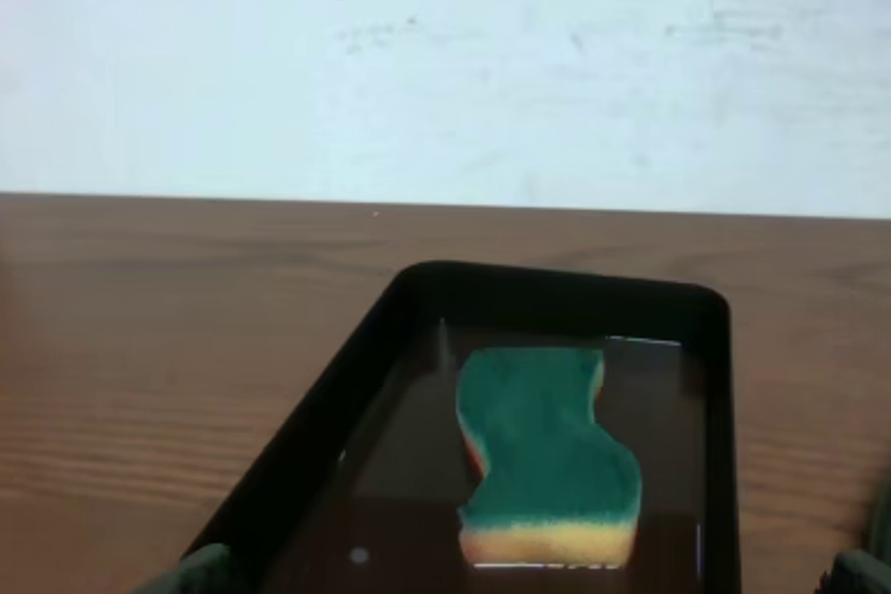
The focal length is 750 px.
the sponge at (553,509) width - 6.8 cm.
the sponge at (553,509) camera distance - 28.8 cm.
